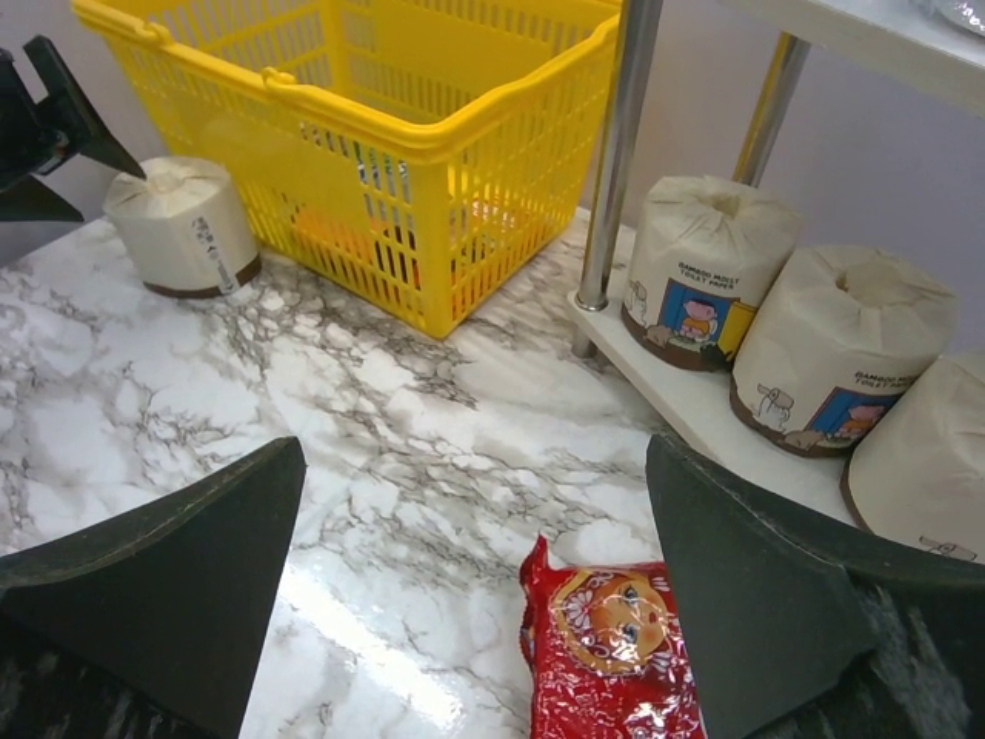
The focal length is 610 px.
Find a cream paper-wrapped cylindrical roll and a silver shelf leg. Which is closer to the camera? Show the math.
Cream paper-wrapped cylindrical roll: at (853, 322), depth ≈ 37.1 cm
Silver shelf leg: at (604, 219), depth ≈ 47.1 cm
Depths: 37.1 < 47.1
Closer: cream paper-wrapped cylindrical roll
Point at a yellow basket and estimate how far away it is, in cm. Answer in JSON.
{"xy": [405, 142], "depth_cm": 39.7}
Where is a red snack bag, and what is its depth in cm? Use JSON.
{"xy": [601, 635], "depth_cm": 35.7}
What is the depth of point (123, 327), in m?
0.610
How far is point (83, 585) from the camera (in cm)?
7.0
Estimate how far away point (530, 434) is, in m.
0.528
